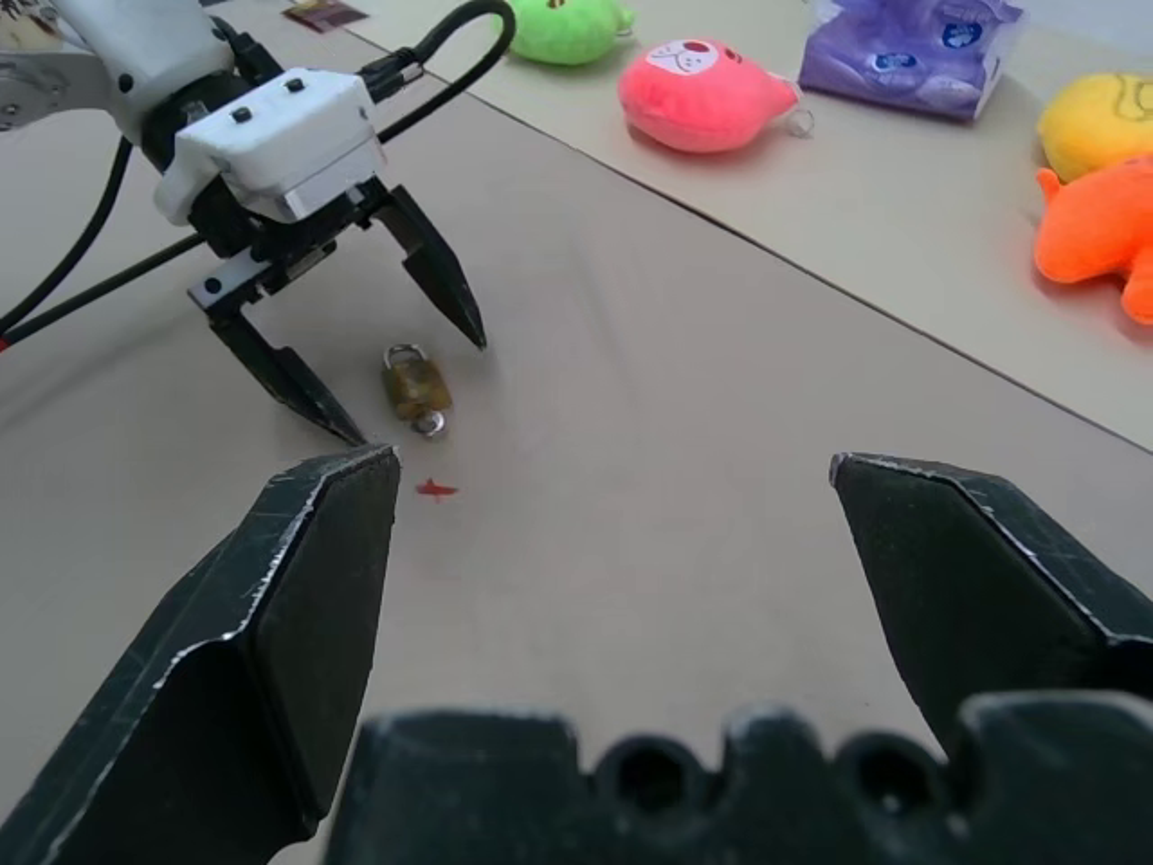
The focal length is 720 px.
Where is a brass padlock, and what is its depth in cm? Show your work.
Location: (415, 382)
Opposite edges: (391, 403), (442, 377)
Apparent span = sqrt((442 - 391)^2 + (403 - 377)^2) = 57 px
Physical span: about 2.5 cm
Depth = focal length * physical span / apparent span = 720 * 2.5 / 57 = 31.6 cm
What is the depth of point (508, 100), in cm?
48.8
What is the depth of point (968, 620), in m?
0.07
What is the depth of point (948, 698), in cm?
7.7
